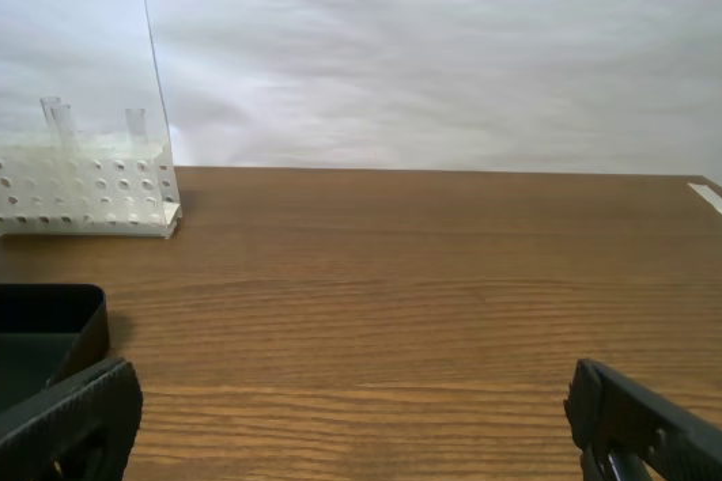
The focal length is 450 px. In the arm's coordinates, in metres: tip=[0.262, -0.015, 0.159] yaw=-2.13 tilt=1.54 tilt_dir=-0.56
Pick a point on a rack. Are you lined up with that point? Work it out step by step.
Rack: pixel (70, 190)
Going straight down, the gripper lands: below the picture
Gap right in the picture ≈ -0.275 m
Gap up in the picture ≈ 0.320 m
Picture right, in the arm's axes = (cos(yaw), sin(yaw)) = (cos(-2.13), sin(-2.13)) = (-0.531, -0.848)
Picture up, in the arm's axes = (-sin(yaw), cos(yaw)) = (0.848, -0.531)
Move = gap right · picture right + gap up · picture up = -0.275 · (-0.531, -0.848) + 0.320 · (0.848, -0.531) = (0.417, 0.063) m
New position = tip + move = (0.262, -0.015) + (0.417, 0.063) = (0.679, 0.048) m
Length of the move = √(0.417² + 0.063²) = 0.422 m
Lined up (within 0.02 m)? 0.422 ≥ 0.02, so no
